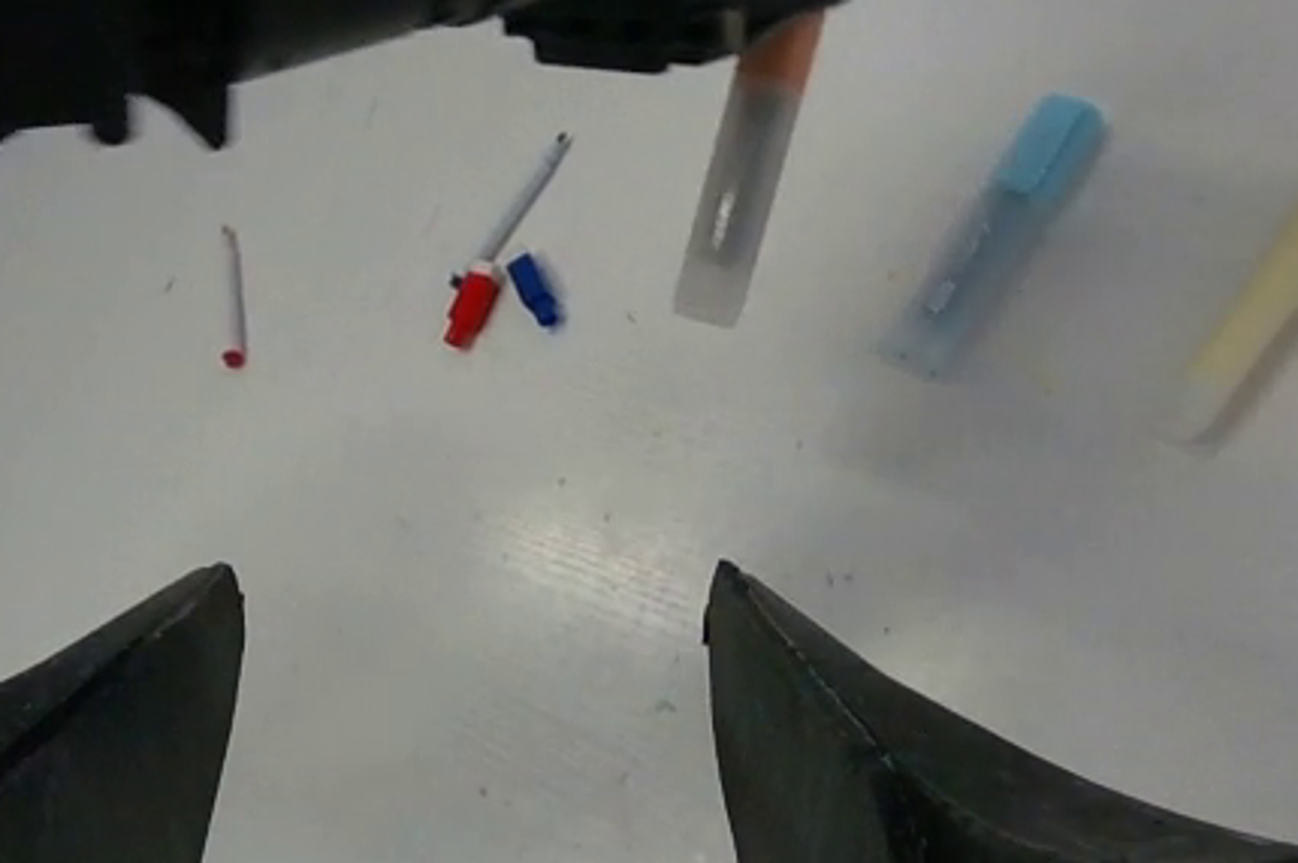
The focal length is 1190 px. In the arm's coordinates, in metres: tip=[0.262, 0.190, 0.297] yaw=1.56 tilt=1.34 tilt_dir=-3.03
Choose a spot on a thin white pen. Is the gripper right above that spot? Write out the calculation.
Thin white pen: at (523, 200)
Where the gripper would land: (915, 844)
Error right in the picture ≈ -0.136 m
Error up in the picture ≈ 0.291 m
Picture right, in the arm's axes = (cos(yaw), sin(yaw)) = (cos(1.56), sin(1.56)) = (0.011, 1.000)
Picture up, in the arm's axes = (-sin(yaw), cos(yaw)) = (-1.000, 0.011)
Move = error right * picture right + error up * picture up = -0.136 * (0.011, 1.000) + 0.291 * (-1.000, 0.011) = (-0.292, -0.133) m
New position = tip + move = (0.262, 0.190) + (-0.292, -0.133) = (-0.030, 0.057) m
Distance to move = sqrt((-0.292)^2 + (-0.133)^2) = 0.321 m
Lined up (within 0.02 m)? 0.321 >= 0.02, so no
